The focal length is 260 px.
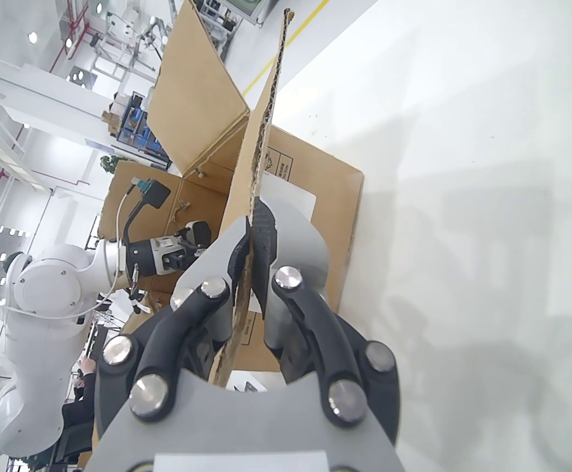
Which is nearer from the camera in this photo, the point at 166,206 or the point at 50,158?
the point at 166,206

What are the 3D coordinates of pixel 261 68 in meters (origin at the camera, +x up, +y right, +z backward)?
(1.813, -0.265, -2.688)

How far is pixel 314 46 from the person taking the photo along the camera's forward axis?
5.985 ft

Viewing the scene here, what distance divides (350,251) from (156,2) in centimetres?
664.8

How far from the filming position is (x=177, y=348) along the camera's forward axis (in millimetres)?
68

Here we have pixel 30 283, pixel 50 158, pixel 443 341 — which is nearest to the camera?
pixel 443 341

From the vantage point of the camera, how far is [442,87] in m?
0.257

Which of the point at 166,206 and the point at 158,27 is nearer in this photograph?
the point at 166,206

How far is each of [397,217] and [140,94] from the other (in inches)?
253.74

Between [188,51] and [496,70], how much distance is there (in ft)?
0.975

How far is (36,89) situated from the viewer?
4293mm

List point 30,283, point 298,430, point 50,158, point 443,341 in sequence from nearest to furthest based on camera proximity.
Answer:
point 298,430
point 443,341
point 30,283
point 50,158

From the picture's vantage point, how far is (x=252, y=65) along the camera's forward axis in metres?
2.978

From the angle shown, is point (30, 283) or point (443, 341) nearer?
point (443, 341)

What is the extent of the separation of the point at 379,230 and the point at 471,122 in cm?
12.5

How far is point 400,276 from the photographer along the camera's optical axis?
0.254 meters

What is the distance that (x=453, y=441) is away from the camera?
187mm

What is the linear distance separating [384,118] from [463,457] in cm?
31.4

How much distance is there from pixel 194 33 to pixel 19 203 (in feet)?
28.564

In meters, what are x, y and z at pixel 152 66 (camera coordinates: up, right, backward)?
(3.579, -2.804, -4.980)

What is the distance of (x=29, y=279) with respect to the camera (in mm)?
283

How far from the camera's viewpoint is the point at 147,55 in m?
4.853

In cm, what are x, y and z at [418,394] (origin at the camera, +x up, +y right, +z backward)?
(-12.3, 10.2, -21.6)
